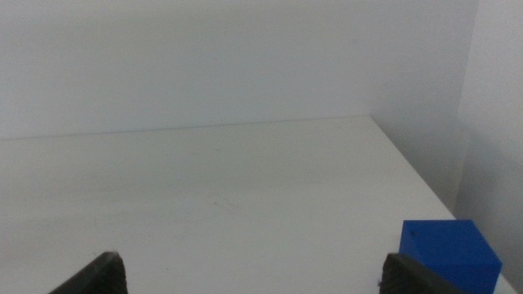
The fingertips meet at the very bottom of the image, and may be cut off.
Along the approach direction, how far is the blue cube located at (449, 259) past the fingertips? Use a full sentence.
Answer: Only counting the approach direction, the blue cube located at (449, 259) is forward of the fingertip plane by 143 mm.
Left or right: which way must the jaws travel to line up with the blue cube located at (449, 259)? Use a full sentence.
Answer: Measured against the claw, the blue cube located at (449, 259) lies right.
